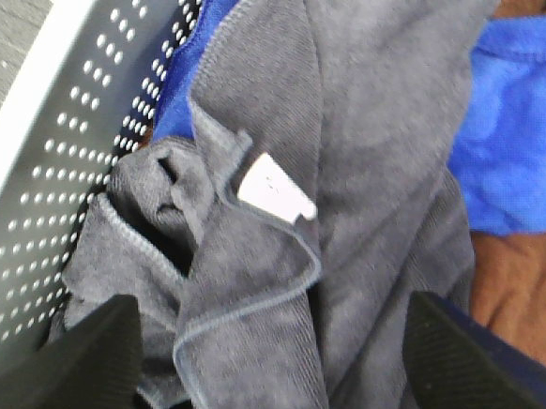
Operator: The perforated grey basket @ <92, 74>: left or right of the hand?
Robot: left
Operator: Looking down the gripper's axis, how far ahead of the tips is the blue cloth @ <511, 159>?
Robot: around 0.121 meters
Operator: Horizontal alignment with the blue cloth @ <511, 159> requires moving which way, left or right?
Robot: right
